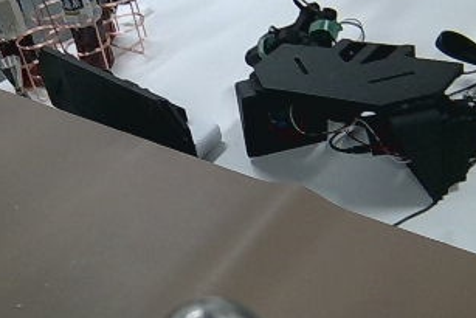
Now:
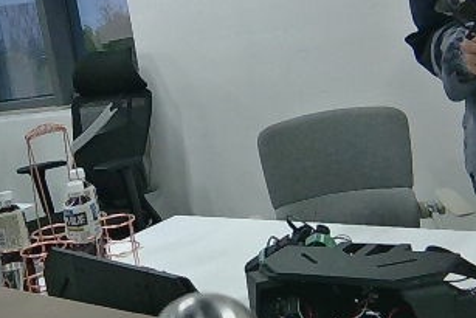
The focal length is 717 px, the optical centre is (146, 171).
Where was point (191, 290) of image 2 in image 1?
[172, 113]
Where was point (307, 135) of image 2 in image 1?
out of view
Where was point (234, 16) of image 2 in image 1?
out of view
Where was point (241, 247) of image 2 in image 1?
[253, 13]
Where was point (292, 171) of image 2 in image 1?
out of view
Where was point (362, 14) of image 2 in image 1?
out of view
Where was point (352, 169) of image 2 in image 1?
out of view
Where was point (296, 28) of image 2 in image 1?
out of view
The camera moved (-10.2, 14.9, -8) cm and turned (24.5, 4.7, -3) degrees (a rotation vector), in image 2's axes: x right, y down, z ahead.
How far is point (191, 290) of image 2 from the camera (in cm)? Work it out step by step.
Match in image 1: (172, 113)
Lens distortion: small
With the camera's turn undone = (172, 113) rotated by (-24.5, -4.7, 3) degrees = (107, 430)
Shift in y = 430 − 290 = 140 px
Pixels from centre = 430 − 171 = 259 px
Depth = (focal length × move down − pixels from centre × move ahead) ÷ shift = (717 × 14.9 − 259 × (-8)) ÷ 140 = (10683.3 − (-2072)) ÷ 140 = 12755.3 ÷ 140 = 91.1 cm
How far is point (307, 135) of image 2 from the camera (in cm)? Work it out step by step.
Match in image 1: out of view, so can't triangulate
Estimated depth ≈ 210.7 cm
